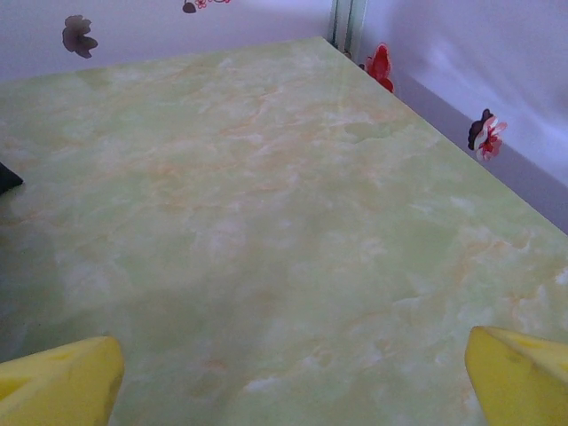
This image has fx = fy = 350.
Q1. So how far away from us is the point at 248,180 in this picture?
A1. 9.6 inches

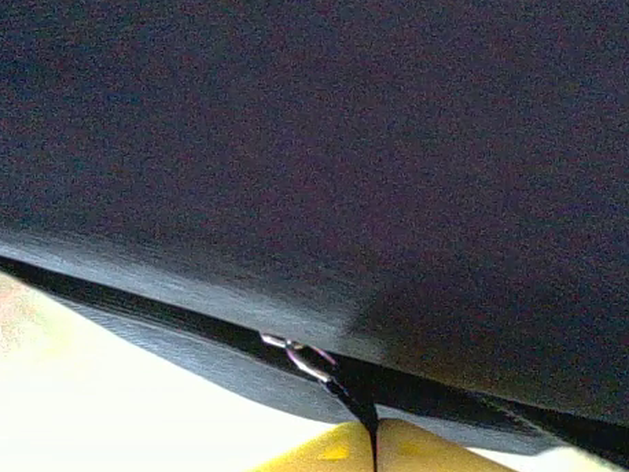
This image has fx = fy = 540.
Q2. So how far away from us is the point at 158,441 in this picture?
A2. 7.3 inches

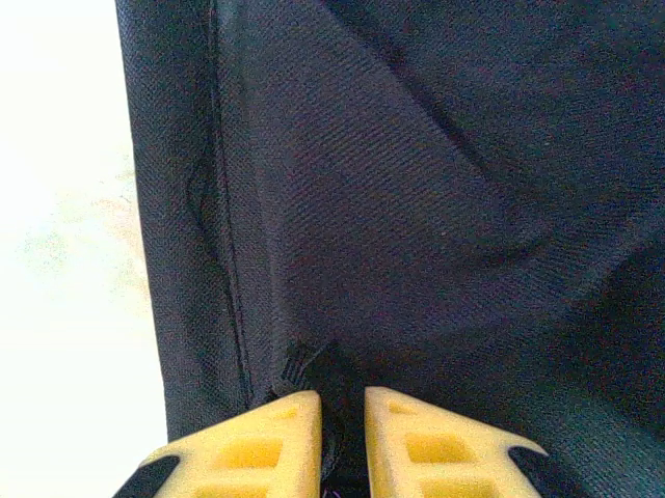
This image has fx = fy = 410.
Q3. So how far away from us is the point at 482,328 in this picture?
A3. 3.9 inches

